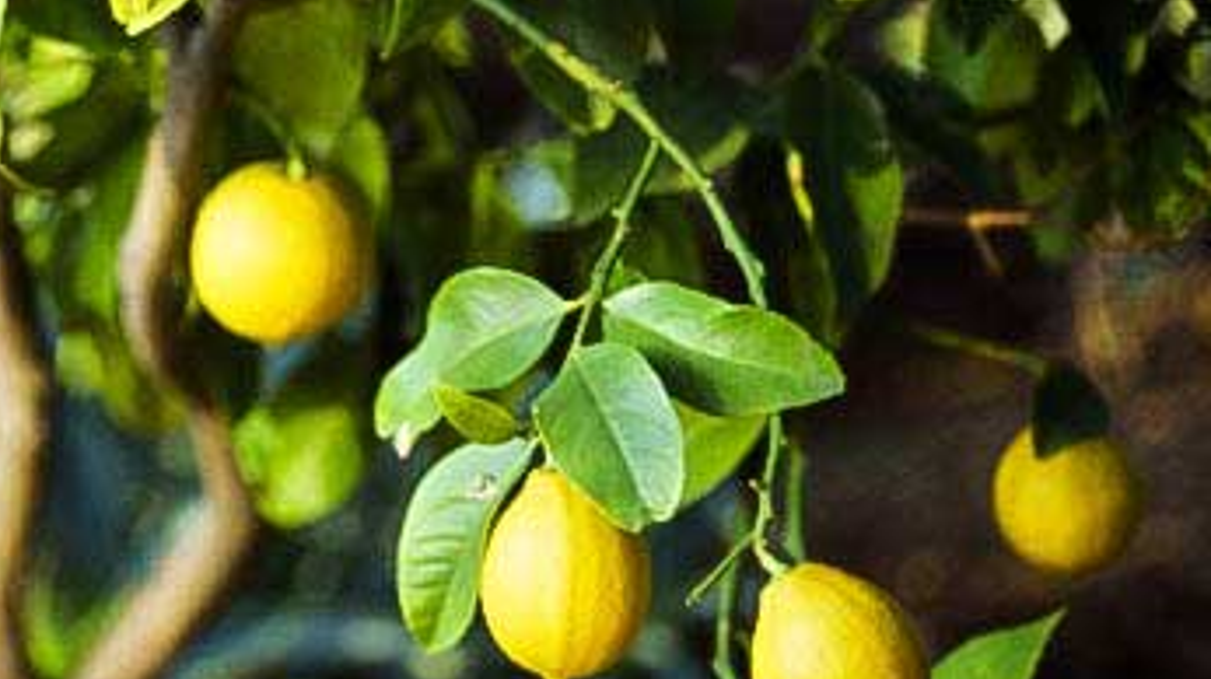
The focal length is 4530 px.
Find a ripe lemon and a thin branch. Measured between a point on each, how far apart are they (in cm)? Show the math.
Ripe lemon: at (561, 582), depth: about 118.4 cm
Thin branch: at (166, 365), depth: about 148.4 cm
Difference in the image plane: about 11.0 cm
Depth difference = 148.4 - 118.4 = 30.0 cm
Straight-line distance = sqrt(difference in the image plane^2 + depth difference^2) = sqrt(11.0^2 + 30.0^2) = 32.0 cm
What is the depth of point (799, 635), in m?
1.204
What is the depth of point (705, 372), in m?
1.192
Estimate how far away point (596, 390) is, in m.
1.173
